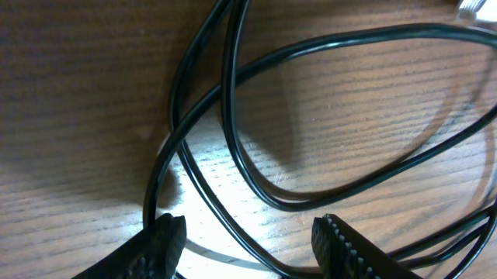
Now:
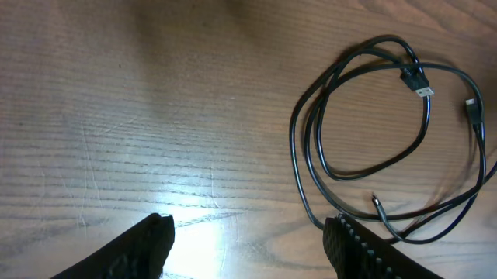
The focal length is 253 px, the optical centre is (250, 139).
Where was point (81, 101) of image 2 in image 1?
out of view
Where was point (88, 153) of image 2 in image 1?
out of view
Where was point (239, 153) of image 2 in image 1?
[58, 220]
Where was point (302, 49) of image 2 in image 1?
out of view
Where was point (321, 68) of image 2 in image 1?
out of view
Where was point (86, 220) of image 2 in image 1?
out of view
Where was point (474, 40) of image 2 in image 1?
out of view
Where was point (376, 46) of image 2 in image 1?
out of view
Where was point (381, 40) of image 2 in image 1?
out of view
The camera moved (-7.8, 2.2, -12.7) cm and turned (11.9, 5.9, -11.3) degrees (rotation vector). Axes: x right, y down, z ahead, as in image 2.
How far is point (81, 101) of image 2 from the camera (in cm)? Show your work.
In image 1: out of view, so can't triangulate
Estimated depth ≈ 16.3 cm
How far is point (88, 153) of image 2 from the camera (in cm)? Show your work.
In image 1: out of view, so can't triangulate
Estimated depth ≈ 17.2 cm
